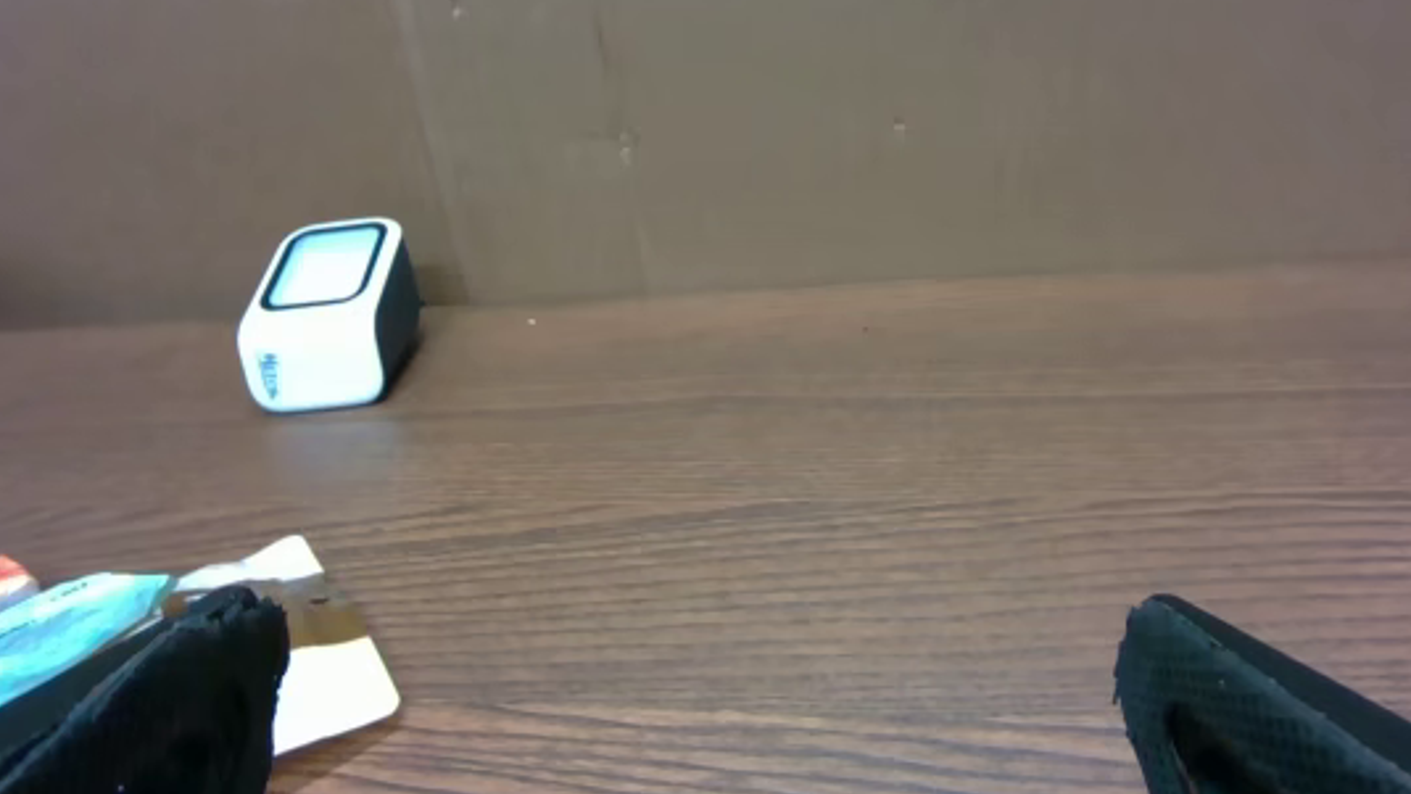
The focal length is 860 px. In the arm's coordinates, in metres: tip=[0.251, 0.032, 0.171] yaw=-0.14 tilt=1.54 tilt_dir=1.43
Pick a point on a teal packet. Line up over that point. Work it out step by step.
Teal packet: pixel (48, 631)
Going straight down, the gripper lands: below the image
Gap right in the image ~ -0.269 m
Gap up in the image ~ 0.161 m
Image right, in the arm's axes = (cos(yaw), sin(yaw)) = (cos(-0.14), sin(-0.14)) = (0.990, -0.140)
Image up, in the arm's axes = (-sin(yaw), cos(yaw)) = (0.140, 0.990)
Move = gap right * image right + gap up * image up = -0.269 * (0.990, -0.140) + 0.161 * (0.140, 0.990) = (-0.244, 0.197) m
Goal = tip + move = (0.251, 0.032) + (-0.244, 0.197) = (0.007, 0.229) m
Distance to move = sqrt((-0.244)**2 + 0.197**2) = 0.314 m
Lined up to begin with (within 0.02 m)? 0.314 >= 0.02, so no
